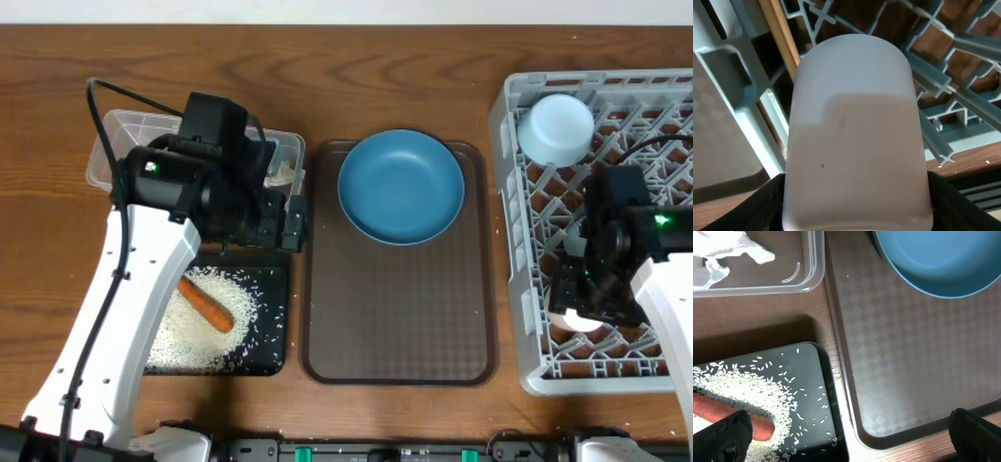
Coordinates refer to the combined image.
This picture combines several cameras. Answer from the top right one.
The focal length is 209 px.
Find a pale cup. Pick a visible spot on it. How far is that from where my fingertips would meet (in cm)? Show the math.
Where the fingertips would meet: at (849, 191), depth ≈ 9.5 cm
Pale cup: at (855, 122), depth ≈ 7.4 cm
Ahead = object depth - fingertip depth = 7.4 - 9.5 = -2.1 cm
Right of the fingertips ≈ 0.2 cm
Down from the fingertips ≈ -3.2 cm
Total distance = √(ahead² + right² + down²) = √((-2.1)² + 0.2² + (-3.2)²) = 3.8 cm
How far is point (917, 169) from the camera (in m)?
0.076
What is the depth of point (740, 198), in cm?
26.6
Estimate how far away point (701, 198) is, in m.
0.249
